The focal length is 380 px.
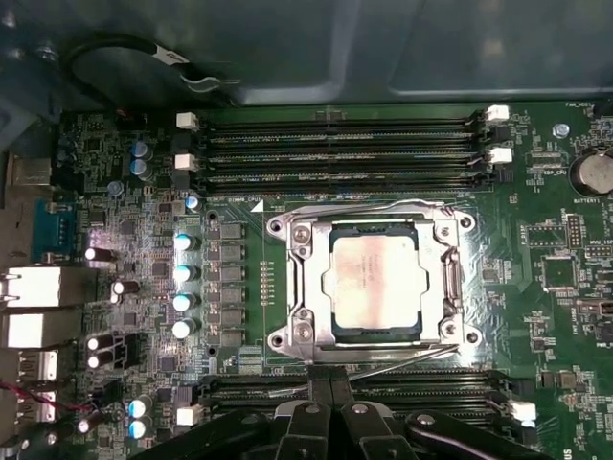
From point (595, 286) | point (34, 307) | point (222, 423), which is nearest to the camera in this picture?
point (222, 423)

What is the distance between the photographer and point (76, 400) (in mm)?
181

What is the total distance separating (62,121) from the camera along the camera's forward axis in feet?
0.645

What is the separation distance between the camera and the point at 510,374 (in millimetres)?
181

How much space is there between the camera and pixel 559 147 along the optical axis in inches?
7.56

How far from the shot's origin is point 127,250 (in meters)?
0.189

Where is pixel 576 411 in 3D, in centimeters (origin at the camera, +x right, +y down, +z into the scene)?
(12.9, 8.5, 17.9)

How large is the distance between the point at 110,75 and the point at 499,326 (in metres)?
0.211

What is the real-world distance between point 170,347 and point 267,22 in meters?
0.149

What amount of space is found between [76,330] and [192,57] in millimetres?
137

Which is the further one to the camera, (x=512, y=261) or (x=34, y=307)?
(x=512, y=261)

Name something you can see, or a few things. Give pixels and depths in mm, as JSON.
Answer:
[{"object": "cpu", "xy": [374, 280], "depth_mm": 178}, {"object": "green motherboard", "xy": [556, 317], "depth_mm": 184}]

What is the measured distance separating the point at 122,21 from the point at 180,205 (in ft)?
0.273

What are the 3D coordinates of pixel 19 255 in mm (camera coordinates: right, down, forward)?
(-128, 10, 169)

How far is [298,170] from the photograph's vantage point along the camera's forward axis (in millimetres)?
190

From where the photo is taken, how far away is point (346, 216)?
0.187 meters

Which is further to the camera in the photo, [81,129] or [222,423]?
[81,129]

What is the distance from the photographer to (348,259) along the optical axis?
180mm
